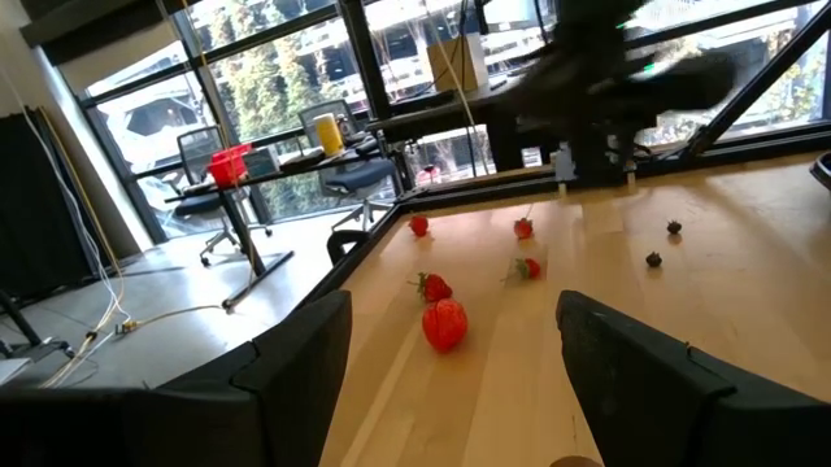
In the camera image, the big strawberry located at (434,289) is absent from which side of the dark berry located at (653,260): right or left?
A) right
B) left

A

Would the dark berry located at (653,260) get closer to the centre if the camera's view shifted left?
A) yes
B) no

B

